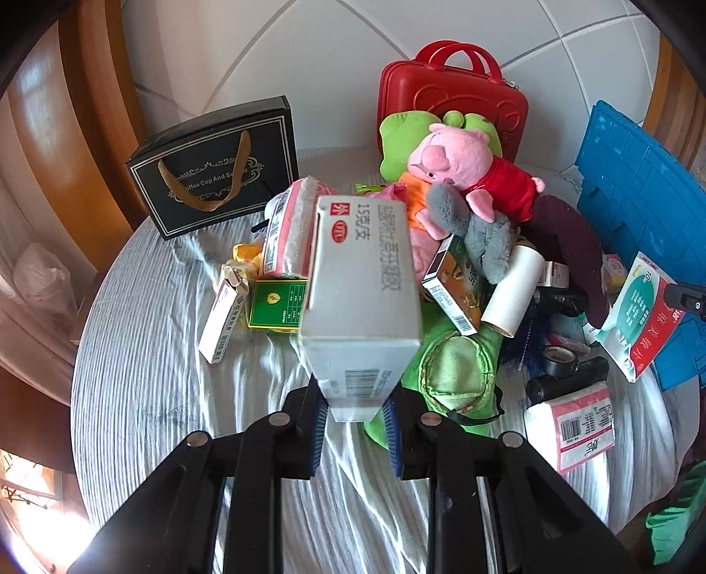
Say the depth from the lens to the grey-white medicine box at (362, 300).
4.9 centimetres.
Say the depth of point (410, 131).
32.7 centimetres.
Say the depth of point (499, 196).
29.6 centimetres.
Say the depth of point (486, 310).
28.0 centimetres.
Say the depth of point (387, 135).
35.4 centimetres.
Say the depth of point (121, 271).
38.2 centimetres.
